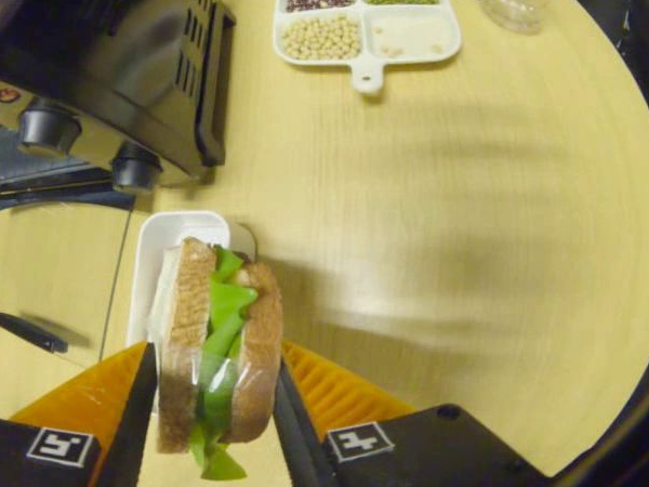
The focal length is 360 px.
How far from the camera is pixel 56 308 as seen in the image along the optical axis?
264 millimetres

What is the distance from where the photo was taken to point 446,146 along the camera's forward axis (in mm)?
212

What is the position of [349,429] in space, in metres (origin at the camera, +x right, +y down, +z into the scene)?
(0.012, 0.056, 0.081)

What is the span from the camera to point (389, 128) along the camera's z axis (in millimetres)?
222

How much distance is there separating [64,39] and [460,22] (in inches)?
11.16

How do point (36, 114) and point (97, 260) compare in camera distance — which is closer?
point (36, 114)

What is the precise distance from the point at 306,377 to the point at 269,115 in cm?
20.9

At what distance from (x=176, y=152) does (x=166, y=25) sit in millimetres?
103

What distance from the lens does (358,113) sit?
228 millimetres

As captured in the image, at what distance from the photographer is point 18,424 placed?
0.168ft

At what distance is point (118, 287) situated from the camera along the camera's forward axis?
25.0 cm

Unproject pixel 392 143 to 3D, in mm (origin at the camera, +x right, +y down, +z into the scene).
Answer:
(48, -72, 220)

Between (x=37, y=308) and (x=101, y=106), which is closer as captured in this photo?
(x=101, y=106)

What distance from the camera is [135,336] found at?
19.3 centimetres

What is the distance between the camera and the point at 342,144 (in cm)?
22.8

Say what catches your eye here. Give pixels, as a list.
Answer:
- white tray (171, 239)

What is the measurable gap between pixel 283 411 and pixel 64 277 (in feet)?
0.945

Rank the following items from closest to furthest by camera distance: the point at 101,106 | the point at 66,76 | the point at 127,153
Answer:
1. the point at 66,76
2. the point at 101,106
3. the point at 127,153
